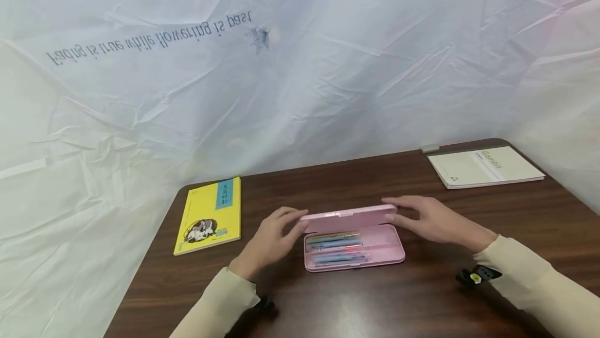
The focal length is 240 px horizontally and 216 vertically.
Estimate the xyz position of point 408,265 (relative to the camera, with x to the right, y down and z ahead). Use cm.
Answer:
(21.1, 20.8, 45.1)

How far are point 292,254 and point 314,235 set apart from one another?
0.210 ft

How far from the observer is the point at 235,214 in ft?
2.094

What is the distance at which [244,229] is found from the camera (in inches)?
24.11

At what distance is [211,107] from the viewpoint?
0.564 metres

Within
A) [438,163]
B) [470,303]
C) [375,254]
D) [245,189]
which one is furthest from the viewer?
[245,189]

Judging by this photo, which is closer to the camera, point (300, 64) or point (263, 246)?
point (263, 246)

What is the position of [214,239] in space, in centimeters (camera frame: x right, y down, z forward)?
(-20.8, 19.0, 58.8)

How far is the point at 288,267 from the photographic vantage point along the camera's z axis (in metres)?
0.494

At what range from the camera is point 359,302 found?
413 mm

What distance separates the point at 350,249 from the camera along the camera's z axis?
19.23 inches

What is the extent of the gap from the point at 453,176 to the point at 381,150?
0.199 metres

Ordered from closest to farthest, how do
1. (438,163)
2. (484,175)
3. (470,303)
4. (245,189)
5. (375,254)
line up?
(470,303) < (375,254) < (484,175) < (438,163) < (245,189)

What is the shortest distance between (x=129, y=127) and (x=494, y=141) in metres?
0.955

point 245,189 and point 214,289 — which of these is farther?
point 245,189

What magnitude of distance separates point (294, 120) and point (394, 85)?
247mm

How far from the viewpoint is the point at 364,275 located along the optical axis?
450 millimetres

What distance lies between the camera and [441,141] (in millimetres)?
667

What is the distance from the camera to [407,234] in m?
0.492

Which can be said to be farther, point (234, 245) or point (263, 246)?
point (234, 245)

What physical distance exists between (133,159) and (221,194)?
0.241 meters

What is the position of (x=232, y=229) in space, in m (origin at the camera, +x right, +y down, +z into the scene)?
(-0.170, 0.168, 0.603)

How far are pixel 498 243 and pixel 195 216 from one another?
26.07 inches
